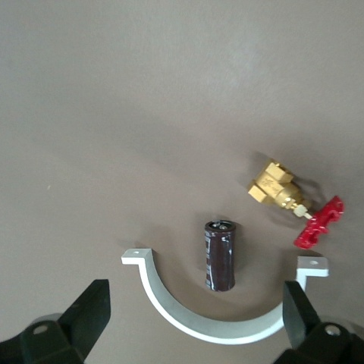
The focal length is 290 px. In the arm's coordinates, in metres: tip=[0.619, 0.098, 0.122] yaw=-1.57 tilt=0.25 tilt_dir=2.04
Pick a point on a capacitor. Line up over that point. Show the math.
Capacitor: pixel (220, 255)
Going straight down, the gripper lands at: (229, 230)
Error right in the picture ≈ -0.007 m
Error up in the picture ≈ -0.022 m
Picture right, in the arm's axes = (cos(yaw), sin(yaw)) = (cos(-1.57), sin(-1.57)) = (0.001, -1.000)
Picture up, in the arm's axes = (-sin(yaw), cos(yaw)) = (1.000, 0.001)
Move = error right * picture right + error up * picture up = -0.007 * (0.001, -1.000) + (-0.022) * (1.000, 0.001) = (-0.022, 0.007) m
New position = tip + move = (0.619, 0.098) + (-0.022, 0.007) = (0.597, 0.105) m
Length of the move = sqrt((-0.022)^2 + 0.007^2) = 0.023 m
Lined up before the move (within 0.02 m)? 0.023 >= 0.02, so no
